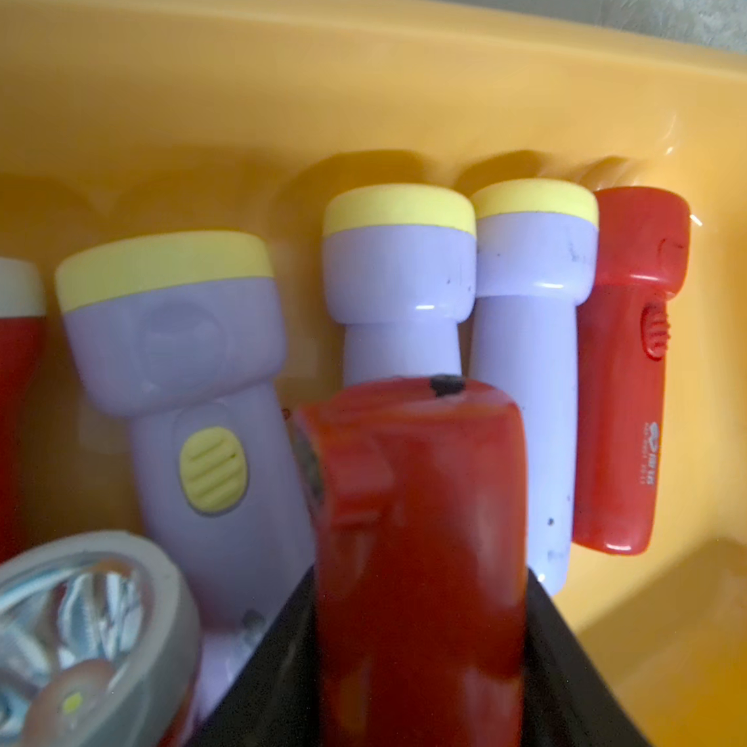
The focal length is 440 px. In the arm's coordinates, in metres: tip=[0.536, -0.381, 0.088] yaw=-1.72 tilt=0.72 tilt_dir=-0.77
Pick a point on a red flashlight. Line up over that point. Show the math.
Red flashlight: pixel (644, 217)
Going straight down, the gripper lands at: (427, 590)
Error right in the picture ≈ 0.086 m
Error up in the picture ≈ 0.094 m
Picture right, in the arm's axes = (cos(yaw), sin(yaw)) = (cos(-1.72), sin(-1.72)) = (-0.149, -0.989)
Picture up, in the arm's axes = (-sin(yaw), cos(yaw)) = (0.989, -0.149)
Move = error right * picture right + error up * picture up = 0.086 * (-0.149, -0.989) + 0.094 * (0.989, -0.149) = (0.080, -0.099) m
Target = tip + move = (0.536, -0.381) + (0.080, -0.099) = (0.616, -0.480) m
Distance to move = sqrt(0.080^2 + (-0.099)^2) = 0.127 m
Lined up before the move (within 0.02 m)? 0.127 >= 0.02, so no
